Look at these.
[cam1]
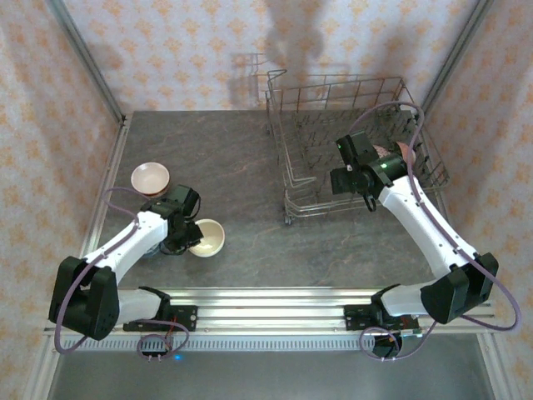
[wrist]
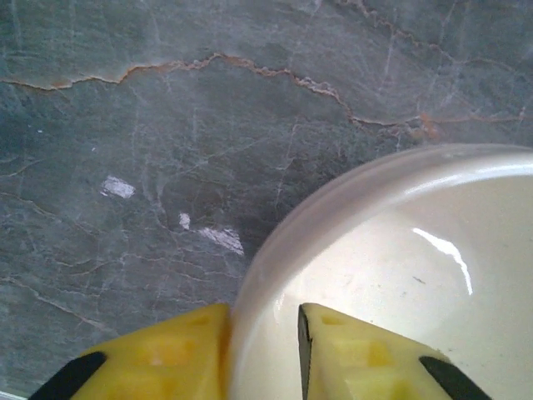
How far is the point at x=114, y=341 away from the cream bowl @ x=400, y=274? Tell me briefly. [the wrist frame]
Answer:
Around 101 mm.
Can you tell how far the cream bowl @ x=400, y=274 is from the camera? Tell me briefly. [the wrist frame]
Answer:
Estimated at 125 mm.
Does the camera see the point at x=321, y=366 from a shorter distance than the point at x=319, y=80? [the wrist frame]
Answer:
Yes.
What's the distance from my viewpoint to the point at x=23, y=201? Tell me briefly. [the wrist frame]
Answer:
About 118 mm from the camera.
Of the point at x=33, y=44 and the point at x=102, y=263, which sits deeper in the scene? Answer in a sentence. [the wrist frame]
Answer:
The point at x=102, y=263 is further.
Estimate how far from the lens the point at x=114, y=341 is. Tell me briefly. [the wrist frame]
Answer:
Looks like 71 mm.
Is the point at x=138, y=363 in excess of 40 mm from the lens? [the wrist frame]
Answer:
Yes.
